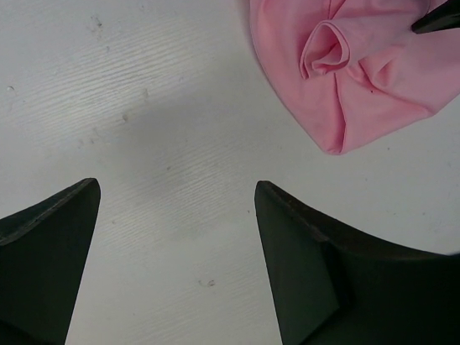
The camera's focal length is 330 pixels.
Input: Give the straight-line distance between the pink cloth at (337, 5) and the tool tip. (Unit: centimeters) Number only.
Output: 23.8
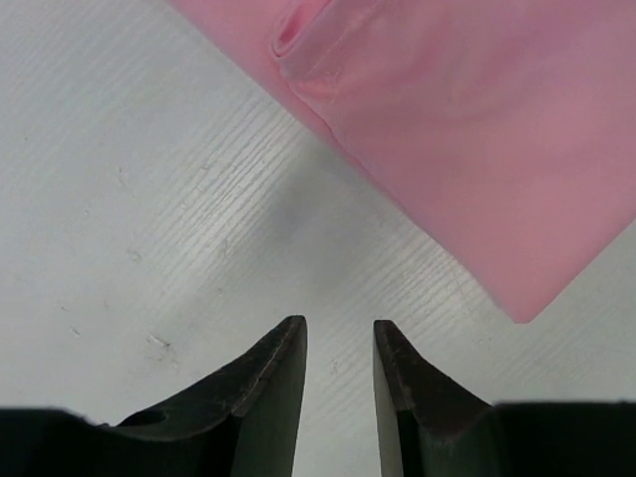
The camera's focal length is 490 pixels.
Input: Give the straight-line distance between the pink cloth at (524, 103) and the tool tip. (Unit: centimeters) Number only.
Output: 14.5
